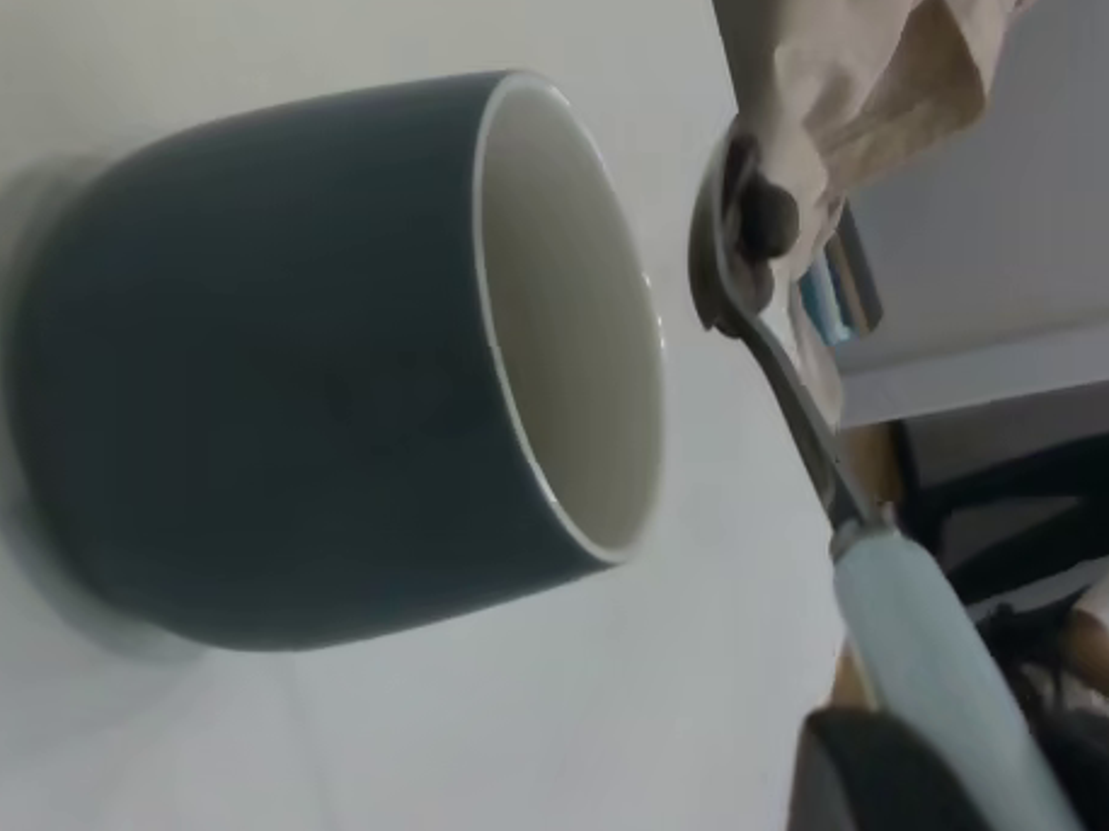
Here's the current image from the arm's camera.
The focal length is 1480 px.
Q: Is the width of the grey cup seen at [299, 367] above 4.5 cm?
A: Yes.
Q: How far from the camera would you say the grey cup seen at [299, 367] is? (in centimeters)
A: 21.1
